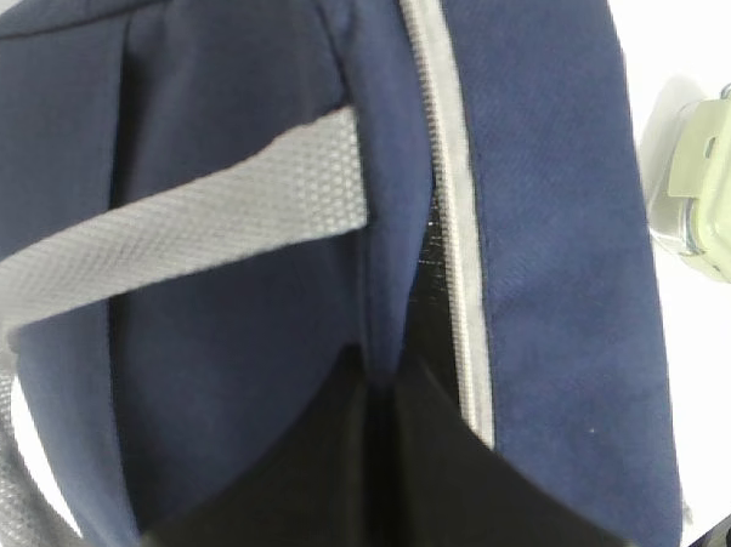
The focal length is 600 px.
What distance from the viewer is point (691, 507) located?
521mm

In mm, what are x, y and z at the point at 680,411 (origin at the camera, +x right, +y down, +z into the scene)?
(263, 115, 505)

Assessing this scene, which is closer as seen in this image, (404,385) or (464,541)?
(464,541)

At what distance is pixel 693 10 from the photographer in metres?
0.483

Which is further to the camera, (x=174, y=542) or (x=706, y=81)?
(x=706, y=81)

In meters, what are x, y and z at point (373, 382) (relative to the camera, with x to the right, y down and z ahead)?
(0.001, 0.019, 0.102)

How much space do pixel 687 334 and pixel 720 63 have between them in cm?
23.1

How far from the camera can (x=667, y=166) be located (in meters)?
0.473

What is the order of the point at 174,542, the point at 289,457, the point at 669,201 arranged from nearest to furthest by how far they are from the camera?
the point at 174,542 → the point at 289,457 → the point at 669,201

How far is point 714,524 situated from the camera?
0.540 meters

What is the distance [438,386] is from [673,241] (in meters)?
0.436

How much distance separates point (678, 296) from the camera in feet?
1.626

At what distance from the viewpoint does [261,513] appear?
2.48 inches

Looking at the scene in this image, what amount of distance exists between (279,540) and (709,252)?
1.549 ft

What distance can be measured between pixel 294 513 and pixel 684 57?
533 millimetres

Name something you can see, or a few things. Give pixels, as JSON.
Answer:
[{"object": "grey strap", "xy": [165, 245]}, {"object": "lunch bag", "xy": [226, 290]}]

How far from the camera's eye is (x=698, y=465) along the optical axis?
523mm

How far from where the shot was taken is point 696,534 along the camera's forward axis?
1.729 ft
